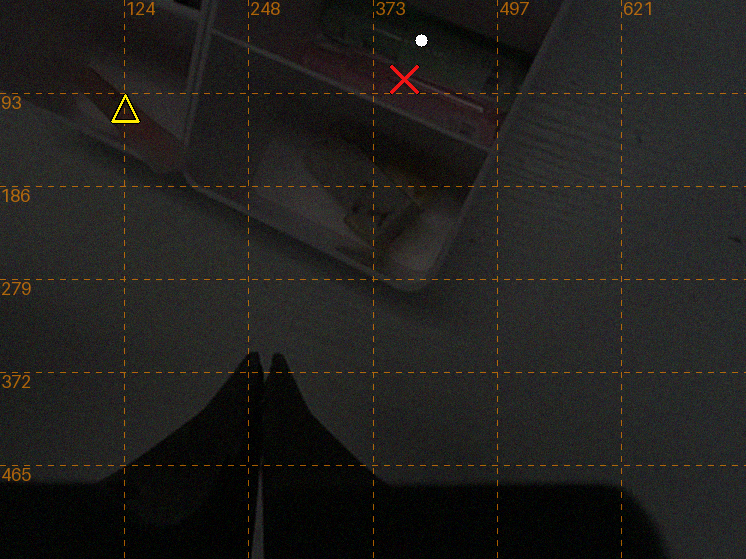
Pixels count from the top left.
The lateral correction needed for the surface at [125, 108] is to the left.
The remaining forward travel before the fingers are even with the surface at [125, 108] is 125 mm.
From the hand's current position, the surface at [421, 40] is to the right.
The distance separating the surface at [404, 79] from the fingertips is 155 mm.
